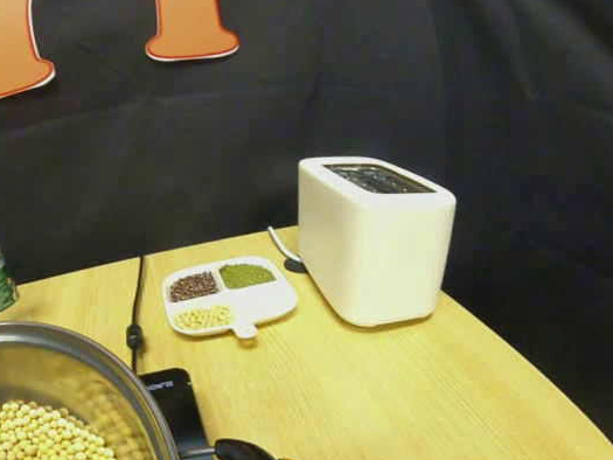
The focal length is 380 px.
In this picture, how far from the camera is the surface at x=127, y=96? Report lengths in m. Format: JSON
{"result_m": 0.502}
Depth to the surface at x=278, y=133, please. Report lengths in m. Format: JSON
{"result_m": 0.626}
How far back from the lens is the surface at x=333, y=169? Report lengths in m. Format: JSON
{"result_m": 0.391}
